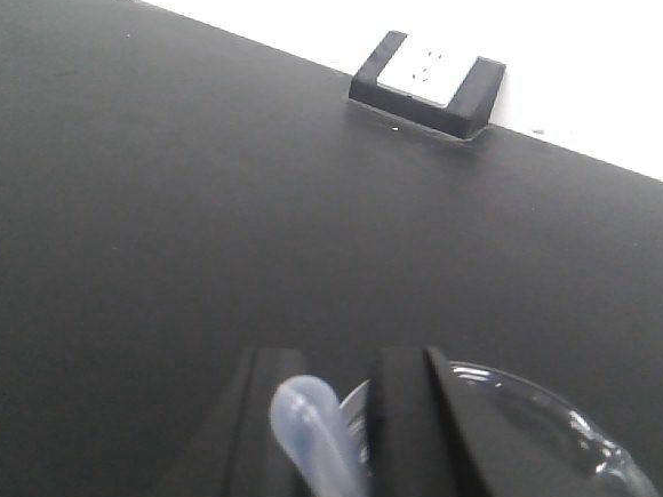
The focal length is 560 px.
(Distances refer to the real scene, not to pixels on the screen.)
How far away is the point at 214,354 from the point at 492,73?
47.4cm

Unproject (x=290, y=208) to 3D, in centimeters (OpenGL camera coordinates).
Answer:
(-3.0, 2.9, -41.4)

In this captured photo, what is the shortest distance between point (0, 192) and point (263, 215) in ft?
0.545

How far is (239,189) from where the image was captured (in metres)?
0.425

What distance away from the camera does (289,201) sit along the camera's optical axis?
0.422 metres

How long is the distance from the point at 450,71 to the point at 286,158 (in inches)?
9.44

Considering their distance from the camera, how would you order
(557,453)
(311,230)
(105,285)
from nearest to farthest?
(557,453) < (105,285) < (311,230)

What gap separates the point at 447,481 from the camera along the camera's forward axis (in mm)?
80

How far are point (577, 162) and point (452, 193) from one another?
196mm

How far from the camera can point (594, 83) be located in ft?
1.922

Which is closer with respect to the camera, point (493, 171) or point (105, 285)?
point (105, 285)

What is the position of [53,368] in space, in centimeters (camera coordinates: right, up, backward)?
(-12.4, -5.3, -25.6)

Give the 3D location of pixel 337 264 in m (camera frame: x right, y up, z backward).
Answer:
(0.004, -0.010, -0.363)

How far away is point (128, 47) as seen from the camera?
652 millimetres

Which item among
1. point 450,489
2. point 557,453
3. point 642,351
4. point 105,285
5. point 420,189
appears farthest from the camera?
point 420,189

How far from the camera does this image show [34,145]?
1.390 feet

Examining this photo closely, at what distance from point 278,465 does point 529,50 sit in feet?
2.021

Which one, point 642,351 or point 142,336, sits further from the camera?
point 642,351

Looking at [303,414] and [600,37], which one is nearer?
[303,414]

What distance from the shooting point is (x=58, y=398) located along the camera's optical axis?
243 millimetres

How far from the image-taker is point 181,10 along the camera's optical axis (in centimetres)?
81.7

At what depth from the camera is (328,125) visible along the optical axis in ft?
1.845

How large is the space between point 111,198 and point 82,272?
8.3 cm
